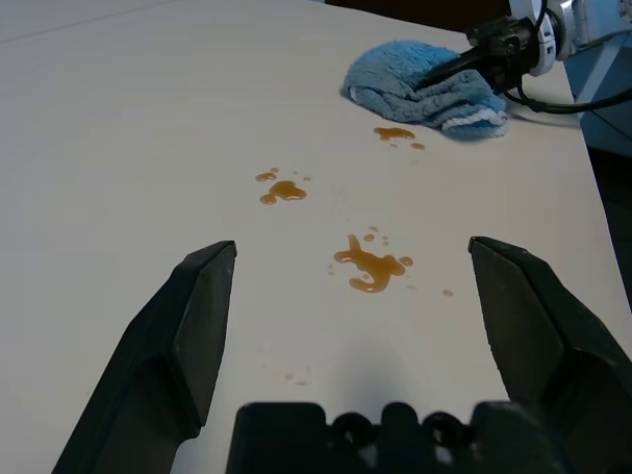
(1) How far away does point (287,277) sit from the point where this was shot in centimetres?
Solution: 22.3
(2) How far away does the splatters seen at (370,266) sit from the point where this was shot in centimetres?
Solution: 23.7
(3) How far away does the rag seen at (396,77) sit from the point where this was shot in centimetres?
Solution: 41.2
